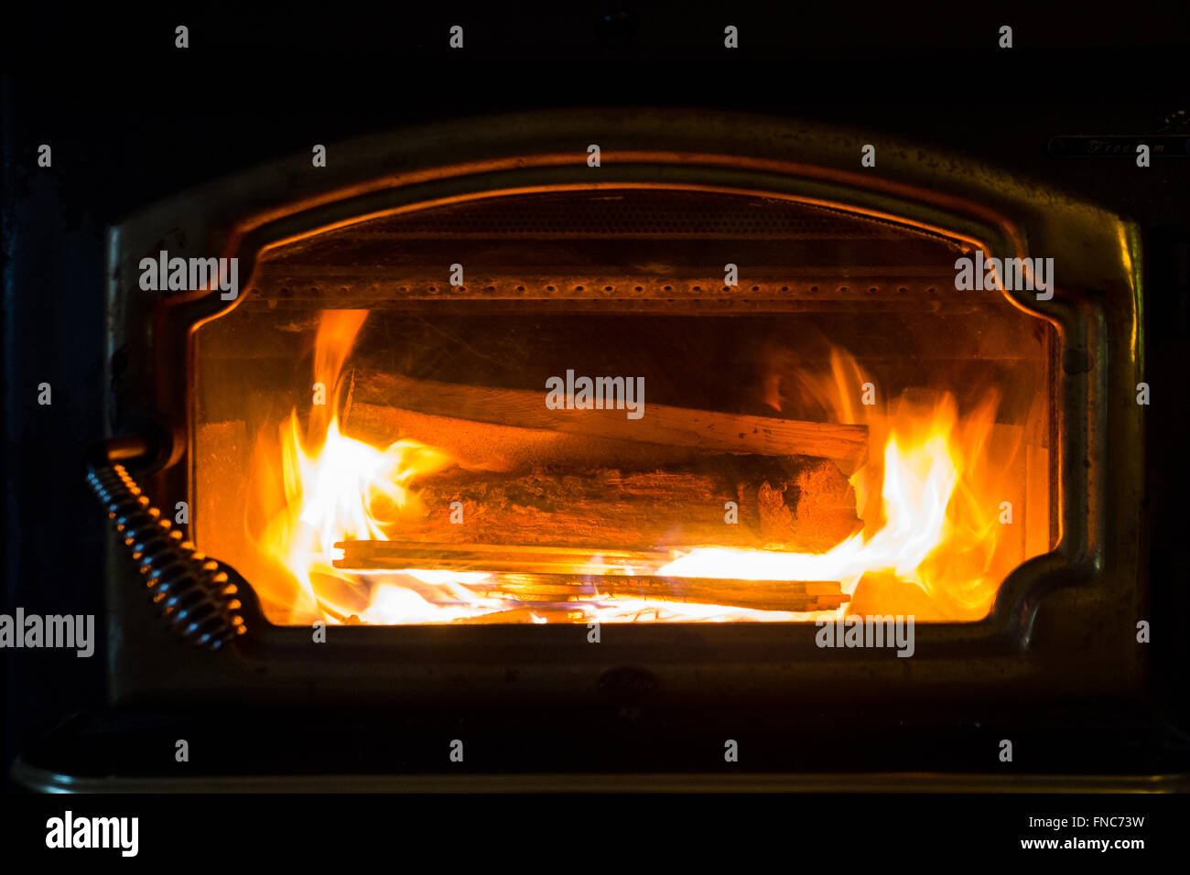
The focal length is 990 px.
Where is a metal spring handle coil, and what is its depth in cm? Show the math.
Location: (170, 565)
Edges: (96, 467), (227, 641)
Apparent size = sqrt((227 - 96)^2 + (641 - 467)^2) = 218 px
Physical size: about 12.5 cm
Distance from the camera = focal length * physical size / apparent size = 990 * 12.5 / 218 = 56.8 cm
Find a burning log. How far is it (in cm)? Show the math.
Location: (615, 420)
Edges: (351, 388), (865, 449)
Apparent size = sqrt((865 - 351)^2 + (449 - 388)^2) = 518 px
Physical size: about 36.3 cm
Distance from the camera = focal length * physical size / apparent size = 990 * 36.3 / 518 = 69.4 cm
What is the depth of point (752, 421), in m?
0.693
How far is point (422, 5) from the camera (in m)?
0.605
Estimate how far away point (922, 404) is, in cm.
69.5
